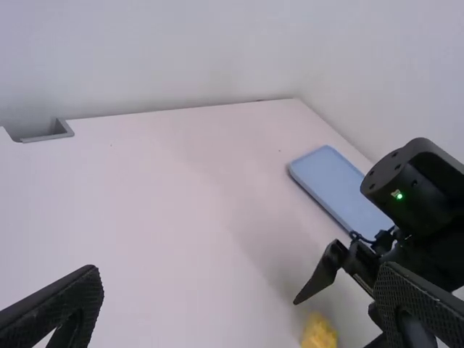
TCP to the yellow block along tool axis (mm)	137
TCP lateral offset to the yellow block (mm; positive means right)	91
